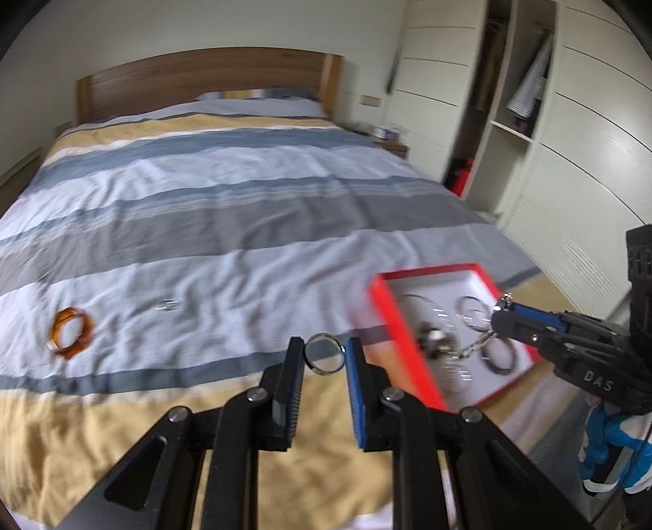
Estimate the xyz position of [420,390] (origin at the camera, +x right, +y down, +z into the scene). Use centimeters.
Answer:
(10.4, 13.7, 24.9)

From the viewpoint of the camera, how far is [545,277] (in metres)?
0.47

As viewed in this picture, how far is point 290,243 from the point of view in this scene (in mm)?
418

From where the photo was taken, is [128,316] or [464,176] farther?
[464,176]

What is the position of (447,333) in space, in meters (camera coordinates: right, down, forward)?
(0.170, 0.094, 0.329)

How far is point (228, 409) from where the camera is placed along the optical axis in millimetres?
65

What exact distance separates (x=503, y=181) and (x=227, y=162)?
167.6 centimetres

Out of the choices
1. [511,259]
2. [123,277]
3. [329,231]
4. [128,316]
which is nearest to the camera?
[128,316]

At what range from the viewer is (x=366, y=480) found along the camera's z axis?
17.3 centimetres

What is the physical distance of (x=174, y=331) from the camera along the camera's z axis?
264mm

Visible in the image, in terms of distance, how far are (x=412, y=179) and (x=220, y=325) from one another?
689 millimetres

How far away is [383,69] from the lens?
1.60 m

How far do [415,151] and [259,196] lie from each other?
1532mm

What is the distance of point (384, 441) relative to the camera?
0.06 meters

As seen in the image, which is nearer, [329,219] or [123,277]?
[123,277]

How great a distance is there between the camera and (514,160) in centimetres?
130.6

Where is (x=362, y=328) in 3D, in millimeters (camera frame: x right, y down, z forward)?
(45, 78, 312)

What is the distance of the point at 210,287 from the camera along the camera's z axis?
1.077 feet

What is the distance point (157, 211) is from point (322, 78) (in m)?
1.61

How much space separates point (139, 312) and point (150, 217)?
0.24m

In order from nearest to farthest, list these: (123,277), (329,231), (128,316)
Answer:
(128,316) → (123,277) → (329,231)

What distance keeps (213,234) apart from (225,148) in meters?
0.54

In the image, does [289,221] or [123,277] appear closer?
[123,277]
